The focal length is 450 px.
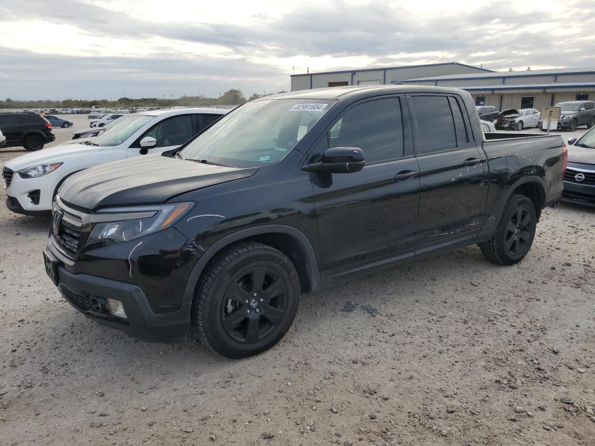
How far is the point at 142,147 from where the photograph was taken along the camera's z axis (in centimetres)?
674

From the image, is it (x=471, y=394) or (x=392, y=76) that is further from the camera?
(x=392, y=76)

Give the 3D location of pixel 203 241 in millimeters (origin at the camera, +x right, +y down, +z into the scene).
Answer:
(-590, 116, 2848)

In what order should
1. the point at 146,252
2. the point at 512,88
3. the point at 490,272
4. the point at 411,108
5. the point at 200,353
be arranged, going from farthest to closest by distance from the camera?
the point at 512,88 → the point at 490,272 → the point at 411,108 → the point at 200,353 → the point at 146,252

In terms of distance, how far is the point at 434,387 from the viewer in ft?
9.59

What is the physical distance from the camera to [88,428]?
259 centimetres

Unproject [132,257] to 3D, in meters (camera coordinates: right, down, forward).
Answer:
(-0.99, 0.21, 2.72)

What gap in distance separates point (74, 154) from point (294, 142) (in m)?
4.48

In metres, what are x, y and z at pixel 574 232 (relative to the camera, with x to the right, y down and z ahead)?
(3.99, 0.13, 6.52)

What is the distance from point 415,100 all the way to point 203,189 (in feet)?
7.25

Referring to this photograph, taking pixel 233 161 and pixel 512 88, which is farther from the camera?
pixel 512 88

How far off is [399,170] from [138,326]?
235 centimetres

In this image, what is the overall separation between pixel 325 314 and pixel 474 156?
2.08 metres

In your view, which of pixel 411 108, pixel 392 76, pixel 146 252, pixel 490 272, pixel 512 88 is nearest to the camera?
pixel 146 252

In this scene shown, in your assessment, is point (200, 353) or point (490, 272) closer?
point (200, 353)

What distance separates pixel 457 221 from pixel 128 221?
116 inches

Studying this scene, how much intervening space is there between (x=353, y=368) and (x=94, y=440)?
1665 mm

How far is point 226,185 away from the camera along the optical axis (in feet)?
9.96

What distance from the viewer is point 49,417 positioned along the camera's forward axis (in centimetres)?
269

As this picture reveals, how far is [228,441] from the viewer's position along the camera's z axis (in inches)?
97.4

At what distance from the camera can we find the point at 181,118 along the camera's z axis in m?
7.15

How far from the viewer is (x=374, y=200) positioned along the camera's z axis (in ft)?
11.9

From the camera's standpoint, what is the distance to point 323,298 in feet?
14.2
